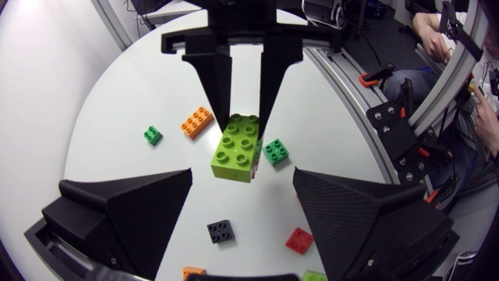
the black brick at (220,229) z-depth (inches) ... 8.9
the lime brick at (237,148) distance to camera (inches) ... 5.6
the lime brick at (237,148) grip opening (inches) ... 1.2
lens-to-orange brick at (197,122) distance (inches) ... 13.1
